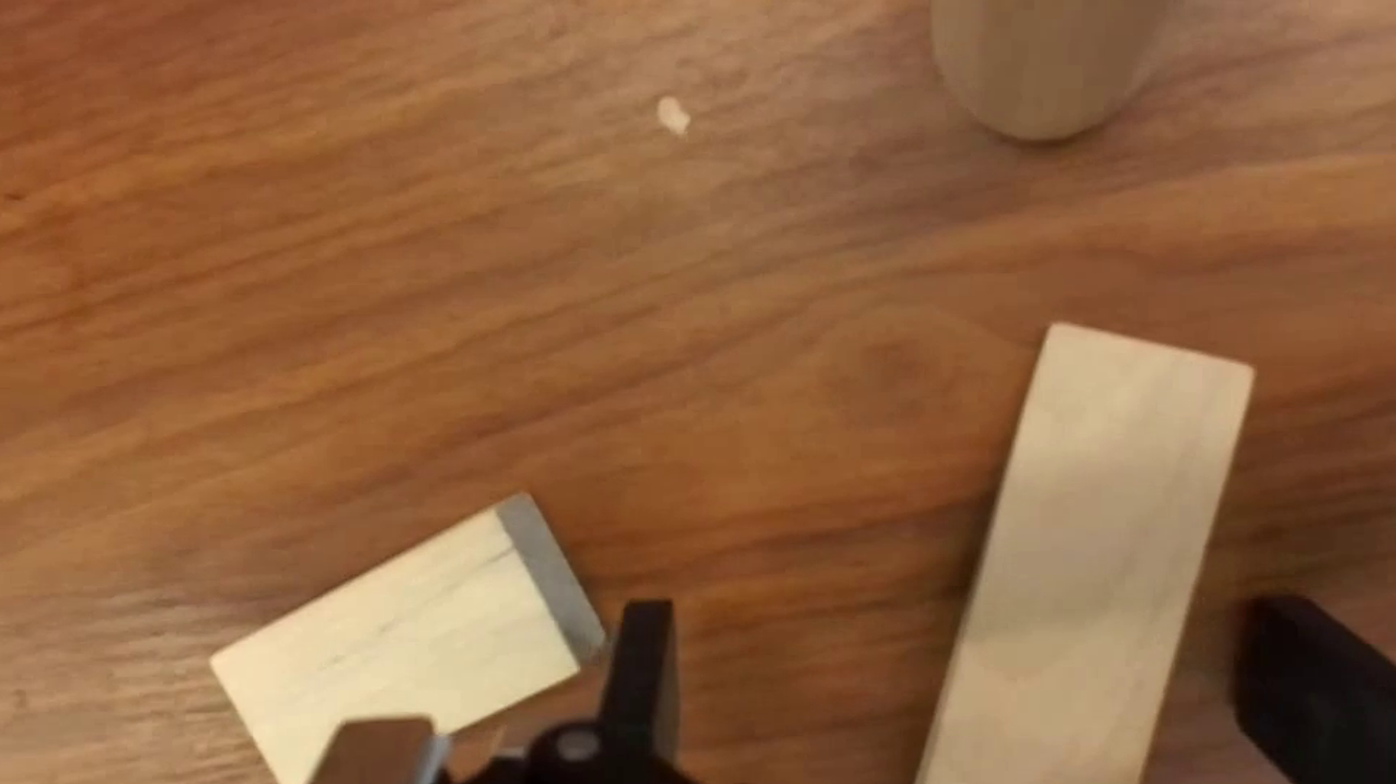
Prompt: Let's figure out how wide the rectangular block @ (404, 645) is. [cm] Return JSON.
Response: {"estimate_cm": 3.0}

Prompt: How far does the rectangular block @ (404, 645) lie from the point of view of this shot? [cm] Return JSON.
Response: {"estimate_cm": 17.5}

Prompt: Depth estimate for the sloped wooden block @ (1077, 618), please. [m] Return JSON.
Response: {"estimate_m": 0.162}

